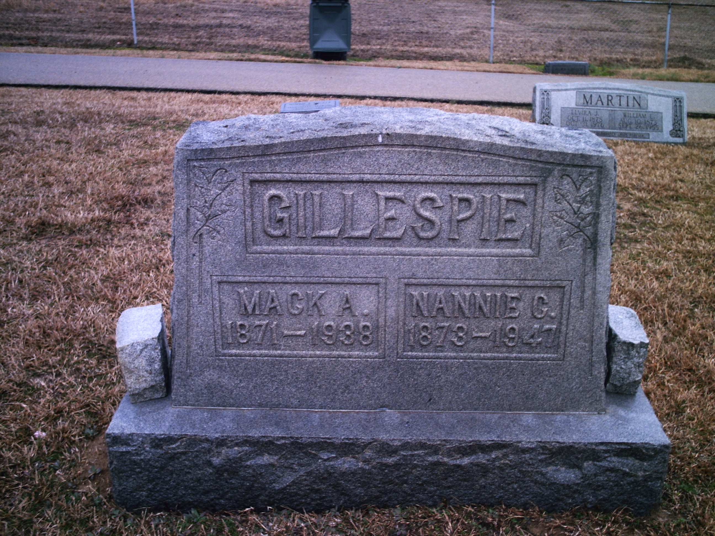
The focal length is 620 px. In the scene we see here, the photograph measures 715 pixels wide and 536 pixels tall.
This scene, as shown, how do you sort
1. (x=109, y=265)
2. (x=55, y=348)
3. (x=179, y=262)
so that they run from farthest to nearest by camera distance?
1. (x=109, y=265)
2. (x=55, y=348)
3. (x=179, y=262)

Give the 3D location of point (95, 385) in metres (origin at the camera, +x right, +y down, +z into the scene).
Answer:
(-1.24, 0.56, 2.96)

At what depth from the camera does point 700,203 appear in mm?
5273

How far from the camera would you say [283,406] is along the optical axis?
2.38 meters

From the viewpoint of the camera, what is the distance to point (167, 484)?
232 cm

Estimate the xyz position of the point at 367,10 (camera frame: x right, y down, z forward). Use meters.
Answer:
(0.27, -6.72, 16.28)

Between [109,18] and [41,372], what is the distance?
43.5 ft

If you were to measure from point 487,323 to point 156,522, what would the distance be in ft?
4.66

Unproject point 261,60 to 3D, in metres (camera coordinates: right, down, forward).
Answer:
(-1.71, -3.71, 11.13)

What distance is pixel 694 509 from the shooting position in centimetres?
234

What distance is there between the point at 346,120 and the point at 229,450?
1.27 meters

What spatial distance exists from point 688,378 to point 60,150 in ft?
17.7

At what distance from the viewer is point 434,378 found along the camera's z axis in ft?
7.76

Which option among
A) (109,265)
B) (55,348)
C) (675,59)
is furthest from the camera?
(675,59)

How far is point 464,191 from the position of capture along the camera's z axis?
2189 mm

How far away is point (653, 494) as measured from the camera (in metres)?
2.34

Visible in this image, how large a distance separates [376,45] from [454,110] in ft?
20.2

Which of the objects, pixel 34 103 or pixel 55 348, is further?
pixel 34 103

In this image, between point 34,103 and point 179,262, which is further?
point 34,103

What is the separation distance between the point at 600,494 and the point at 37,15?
1556cm

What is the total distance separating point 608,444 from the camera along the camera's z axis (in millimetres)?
2234

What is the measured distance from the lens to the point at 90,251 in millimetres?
4156

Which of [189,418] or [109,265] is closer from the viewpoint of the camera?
[189,418]
